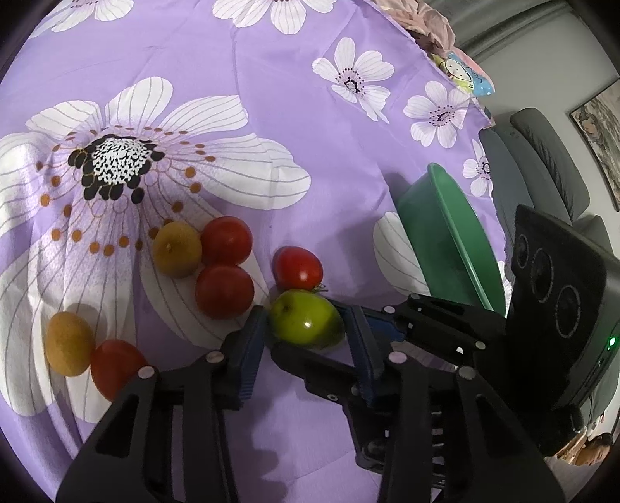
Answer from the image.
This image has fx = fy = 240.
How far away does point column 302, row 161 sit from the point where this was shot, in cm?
17.6 cm
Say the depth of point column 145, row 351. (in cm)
8.5 cm
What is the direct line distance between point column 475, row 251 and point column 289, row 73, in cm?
39.4 cm
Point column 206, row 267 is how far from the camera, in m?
0.105 m
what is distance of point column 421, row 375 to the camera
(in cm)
6.5 cm
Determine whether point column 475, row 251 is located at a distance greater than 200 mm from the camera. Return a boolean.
True
